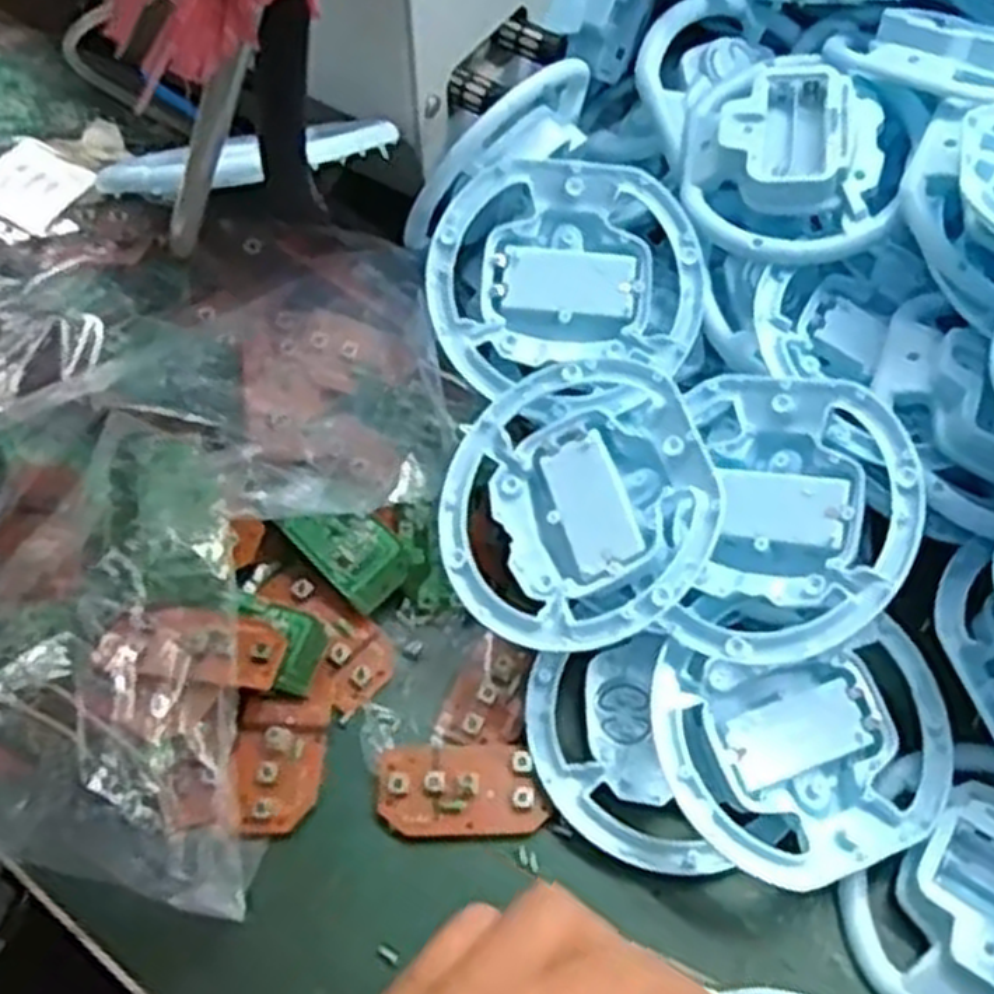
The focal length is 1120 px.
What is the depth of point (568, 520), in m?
0.393
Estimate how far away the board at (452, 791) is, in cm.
38.3
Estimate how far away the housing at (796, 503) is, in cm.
38.7
